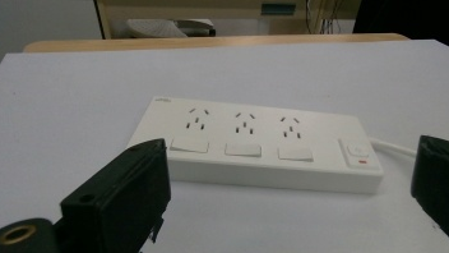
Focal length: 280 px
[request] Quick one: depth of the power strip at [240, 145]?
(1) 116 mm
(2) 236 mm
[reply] (2)
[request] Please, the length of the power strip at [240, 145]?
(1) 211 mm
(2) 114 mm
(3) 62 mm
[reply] (1)
